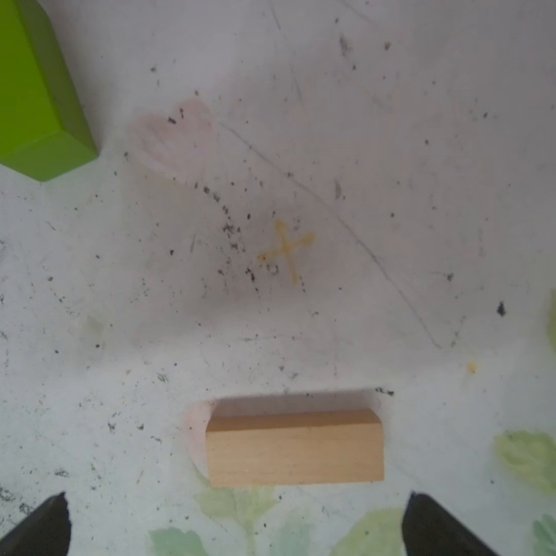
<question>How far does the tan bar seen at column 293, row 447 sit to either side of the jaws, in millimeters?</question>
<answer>26 millimeters right</answer>
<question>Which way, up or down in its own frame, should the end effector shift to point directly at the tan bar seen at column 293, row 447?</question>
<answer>down</answer>
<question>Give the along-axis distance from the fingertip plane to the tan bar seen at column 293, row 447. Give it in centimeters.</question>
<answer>5 centimeters</answer>
